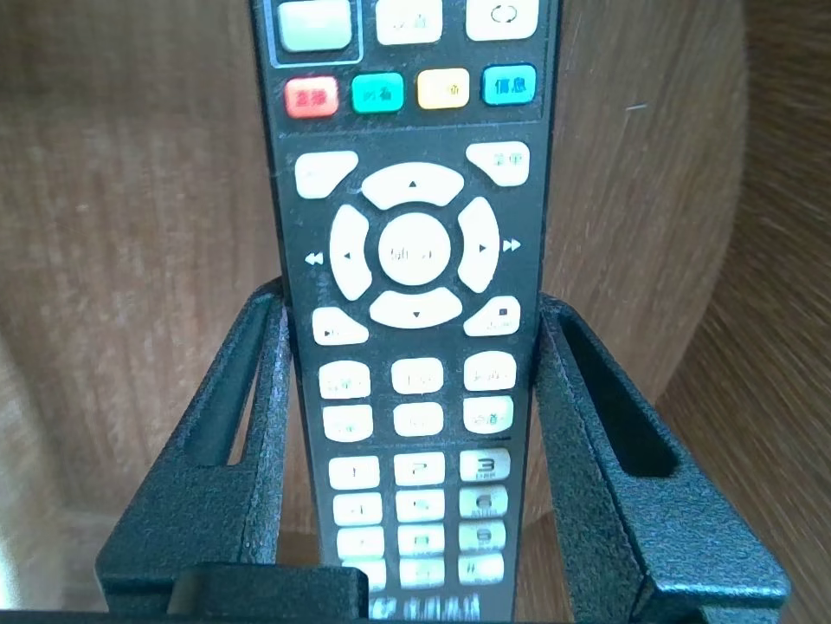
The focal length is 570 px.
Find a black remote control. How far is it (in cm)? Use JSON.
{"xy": [414, 251], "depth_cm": 10.2}
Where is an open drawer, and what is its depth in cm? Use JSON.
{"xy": [116, 217], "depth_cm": 18.5}
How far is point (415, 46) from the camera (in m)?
0.090
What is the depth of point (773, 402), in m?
0.154
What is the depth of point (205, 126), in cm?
16.7
